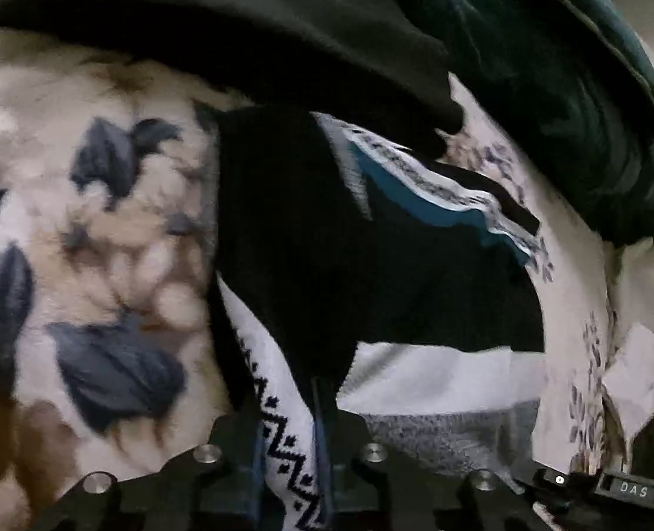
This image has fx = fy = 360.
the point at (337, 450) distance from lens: 0.083 meters.
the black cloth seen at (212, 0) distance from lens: 0.130 meters.
